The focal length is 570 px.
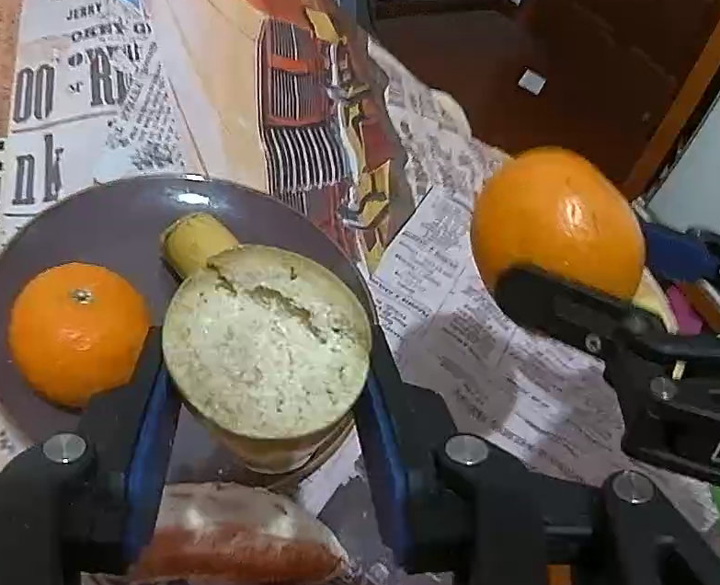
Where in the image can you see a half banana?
(198, 243)

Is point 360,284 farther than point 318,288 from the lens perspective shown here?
Yes

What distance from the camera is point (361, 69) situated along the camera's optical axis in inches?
17.51

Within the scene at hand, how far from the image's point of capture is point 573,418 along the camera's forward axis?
300 mm

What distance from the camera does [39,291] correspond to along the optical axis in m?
0.204

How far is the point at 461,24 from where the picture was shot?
1889mm

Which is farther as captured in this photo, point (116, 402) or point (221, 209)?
point (221, 209)

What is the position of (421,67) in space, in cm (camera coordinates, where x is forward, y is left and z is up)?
(162.7, -20.3, 67.6)

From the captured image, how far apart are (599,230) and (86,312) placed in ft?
0.621

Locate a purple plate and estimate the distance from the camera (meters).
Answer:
(48, 240), 0.260 meters

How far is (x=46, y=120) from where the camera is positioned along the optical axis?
0.324 metres

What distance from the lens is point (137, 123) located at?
0.342 m

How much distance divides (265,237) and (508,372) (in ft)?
0.507

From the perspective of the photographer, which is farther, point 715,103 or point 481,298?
point 715,103

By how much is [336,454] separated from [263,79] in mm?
268

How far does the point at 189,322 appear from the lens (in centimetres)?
10.1

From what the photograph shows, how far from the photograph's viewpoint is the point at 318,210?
0.344 meters

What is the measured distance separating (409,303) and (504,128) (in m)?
1.379

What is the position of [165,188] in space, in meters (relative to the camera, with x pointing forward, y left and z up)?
(0.304, 0.111, 0.058)
